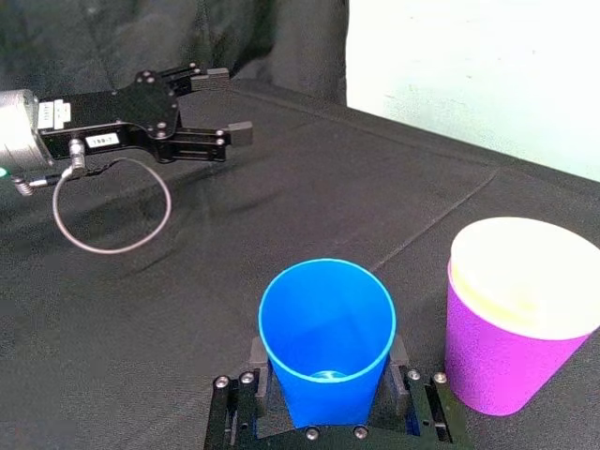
the blue cup near column 326, row 329 to the point at column 535, row 46 dist (centimeters) = 62.7
less depth (the blue cup near column 326, row 329 vs the point at column 218, row 257) = blue cup near column 326, row 329
distance from camera to the point at column 409, row 219 (centimeters) = 34.3
range to the point at column 535, row 46 (centimeters) = 57.8
the point at column 412, row 387 to the point at column 218, row 257 straight line (centimeters) = 21.5
the point at column 457, row 105 compared to the point at column 532, row 259, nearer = point at column 532, row 259
the point at column 412, row 387 camera depth (centimeters) = 14.8
